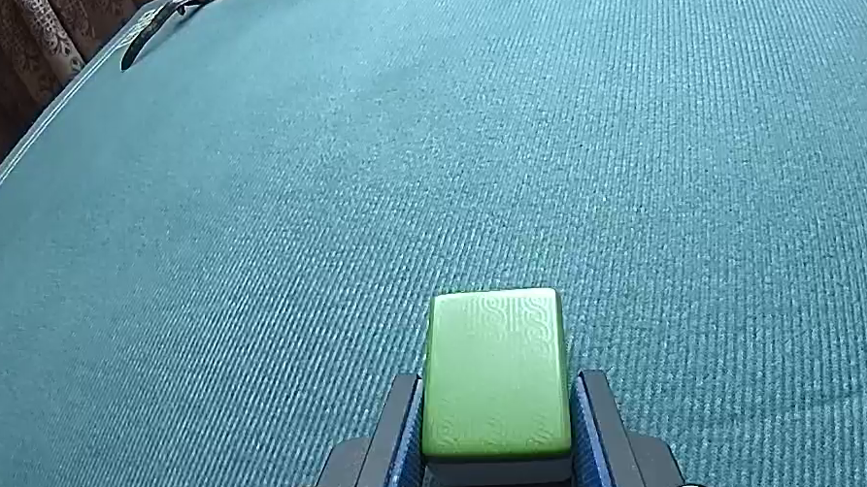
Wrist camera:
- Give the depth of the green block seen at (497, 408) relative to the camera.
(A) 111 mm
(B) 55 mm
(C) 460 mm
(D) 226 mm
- A
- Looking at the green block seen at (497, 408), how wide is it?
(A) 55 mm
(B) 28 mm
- B
